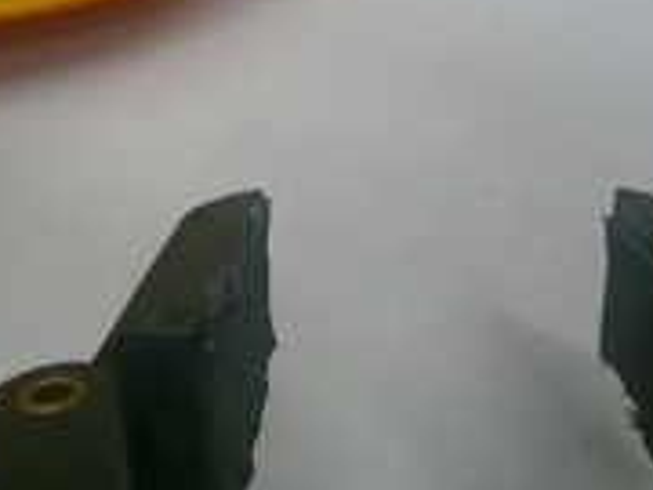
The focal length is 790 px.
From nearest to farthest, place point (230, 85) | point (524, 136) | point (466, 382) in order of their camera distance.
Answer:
point (466, 382) < point (524, 136) < point (230, 85)

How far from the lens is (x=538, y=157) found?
146 millimetres

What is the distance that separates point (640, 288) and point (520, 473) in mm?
46

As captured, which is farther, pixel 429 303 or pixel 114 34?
pixel 114 34

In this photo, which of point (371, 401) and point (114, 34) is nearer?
point (371, 401)

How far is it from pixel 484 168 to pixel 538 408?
4.7 cm

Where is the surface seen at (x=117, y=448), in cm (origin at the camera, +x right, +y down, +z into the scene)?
(-1.6, 1.6, 6.3)

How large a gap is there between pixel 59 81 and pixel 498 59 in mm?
98

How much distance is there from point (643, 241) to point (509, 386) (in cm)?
4.8

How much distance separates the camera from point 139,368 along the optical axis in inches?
2.86

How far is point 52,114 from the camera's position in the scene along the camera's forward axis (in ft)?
0.57

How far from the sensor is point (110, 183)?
0.16m

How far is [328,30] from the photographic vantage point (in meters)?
0.17

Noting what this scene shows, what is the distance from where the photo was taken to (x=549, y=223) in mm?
138

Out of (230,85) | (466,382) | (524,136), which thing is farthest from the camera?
(230,85)

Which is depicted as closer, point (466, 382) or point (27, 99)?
point (466, 382)

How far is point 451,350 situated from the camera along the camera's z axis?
0.13m

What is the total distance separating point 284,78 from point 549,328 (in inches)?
3.09

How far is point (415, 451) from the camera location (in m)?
0.12

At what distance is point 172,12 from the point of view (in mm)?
186

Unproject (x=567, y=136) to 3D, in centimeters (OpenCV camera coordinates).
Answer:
(4.6, -2.1, 14.7)

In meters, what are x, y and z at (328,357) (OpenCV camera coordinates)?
(0.001, 0.019, 0.132)

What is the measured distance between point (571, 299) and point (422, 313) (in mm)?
25
